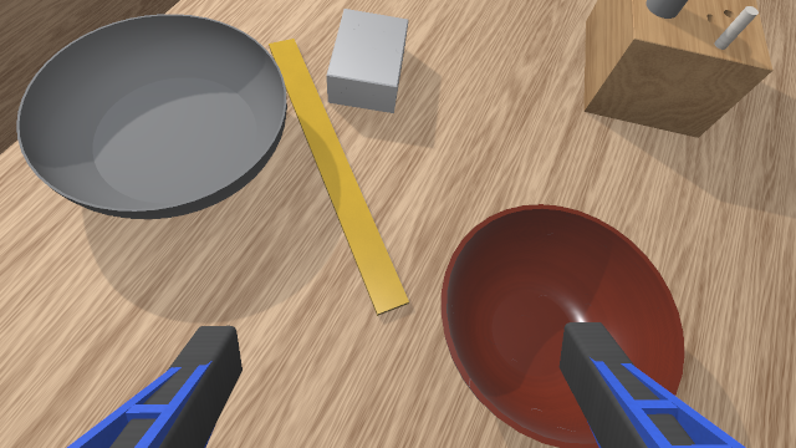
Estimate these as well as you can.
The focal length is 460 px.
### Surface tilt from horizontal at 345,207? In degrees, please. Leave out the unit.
0

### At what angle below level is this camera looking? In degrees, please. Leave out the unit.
63

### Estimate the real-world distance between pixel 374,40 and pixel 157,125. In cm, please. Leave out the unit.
16.6

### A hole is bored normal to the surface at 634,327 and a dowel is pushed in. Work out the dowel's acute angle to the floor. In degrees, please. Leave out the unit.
33

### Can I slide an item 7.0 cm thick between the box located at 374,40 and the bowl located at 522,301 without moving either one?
yes

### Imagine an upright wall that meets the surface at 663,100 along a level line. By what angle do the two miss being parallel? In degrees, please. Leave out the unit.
0

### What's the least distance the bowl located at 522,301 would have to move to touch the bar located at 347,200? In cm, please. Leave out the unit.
2.9

